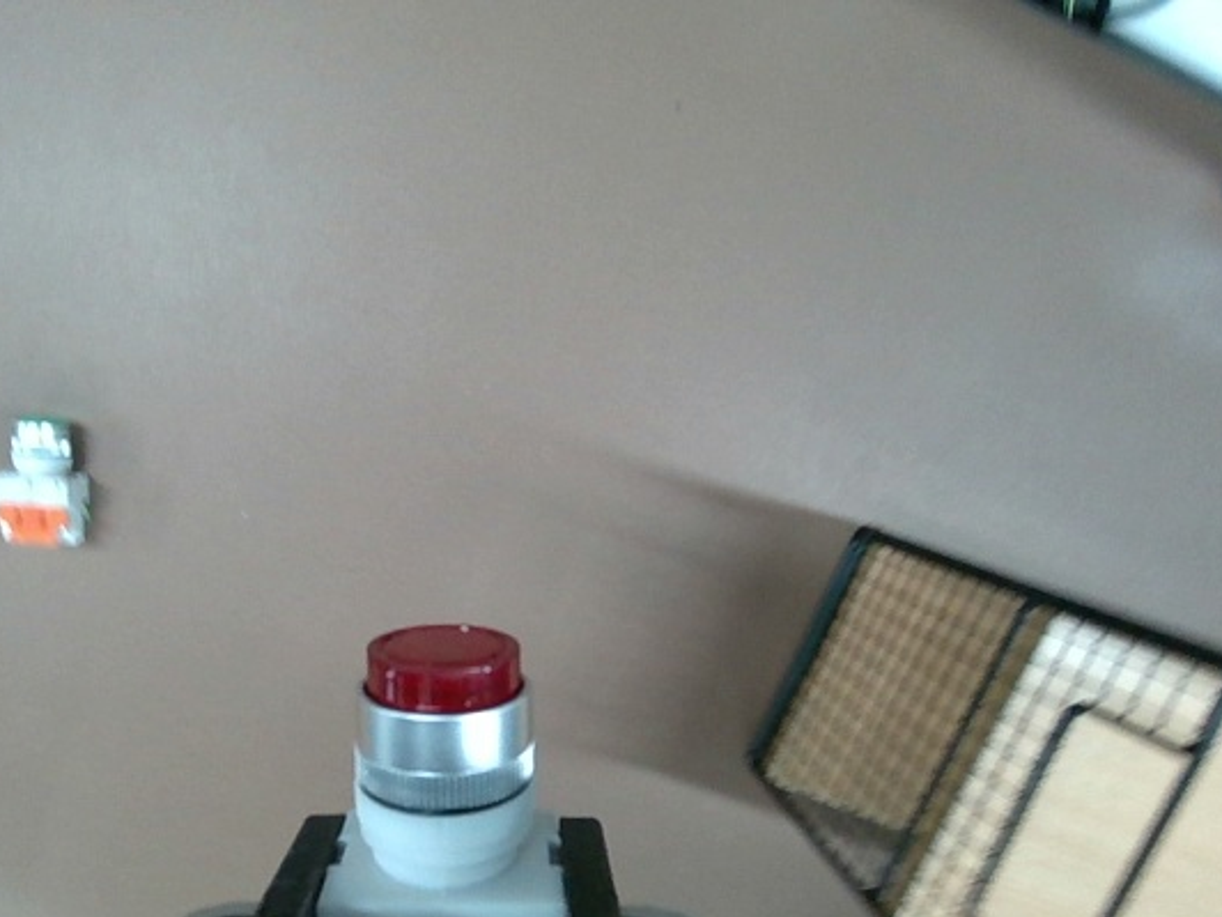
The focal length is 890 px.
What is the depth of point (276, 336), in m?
0.467
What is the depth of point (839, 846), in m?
0.433
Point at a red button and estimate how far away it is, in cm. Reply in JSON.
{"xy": [430, 667], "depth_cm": 13.2}
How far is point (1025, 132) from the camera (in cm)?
47.4
